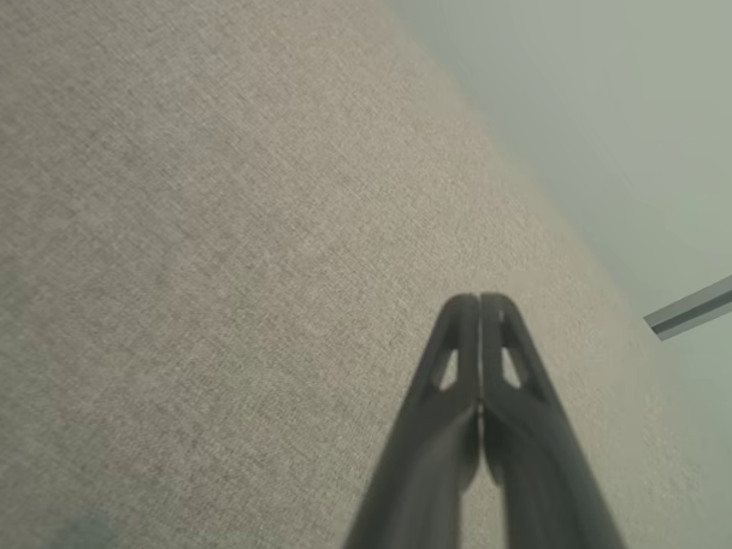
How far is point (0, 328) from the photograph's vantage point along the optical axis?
165mm

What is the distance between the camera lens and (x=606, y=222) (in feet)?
2.629

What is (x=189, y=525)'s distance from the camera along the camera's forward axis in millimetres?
174

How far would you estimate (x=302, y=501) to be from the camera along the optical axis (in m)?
0.196

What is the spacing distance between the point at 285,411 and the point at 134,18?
0.512 ft

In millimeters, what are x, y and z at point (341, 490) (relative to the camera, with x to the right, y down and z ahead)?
(-8, 73, 206)

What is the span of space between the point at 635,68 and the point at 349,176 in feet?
1.832

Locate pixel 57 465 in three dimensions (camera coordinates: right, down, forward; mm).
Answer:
(-75, 47, 162)

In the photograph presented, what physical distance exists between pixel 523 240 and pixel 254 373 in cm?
24.5

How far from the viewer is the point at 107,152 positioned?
20.3cm

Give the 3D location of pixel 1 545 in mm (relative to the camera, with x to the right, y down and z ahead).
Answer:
(-81, 62, 150)

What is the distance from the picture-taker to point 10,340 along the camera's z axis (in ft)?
0.541

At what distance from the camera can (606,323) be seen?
0.431 m

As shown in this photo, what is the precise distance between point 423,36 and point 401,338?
1.890 ft

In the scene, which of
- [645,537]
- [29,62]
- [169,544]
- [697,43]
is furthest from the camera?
[697,43]

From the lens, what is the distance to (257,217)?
0.232 meters

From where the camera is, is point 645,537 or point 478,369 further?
point 645,537

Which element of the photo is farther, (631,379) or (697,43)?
(697,43)

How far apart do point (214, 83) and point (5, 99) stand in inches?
3.11

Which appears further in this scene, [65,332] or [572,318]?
[572,318]

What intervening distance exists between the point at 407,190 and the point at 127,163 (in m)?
0.145

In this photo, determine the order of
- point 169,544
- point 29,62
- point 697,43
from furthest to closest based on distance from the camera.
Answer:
point 697,43 → point 29,62 → point 169,544

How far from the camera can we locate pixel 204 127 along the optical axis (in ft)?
0.771
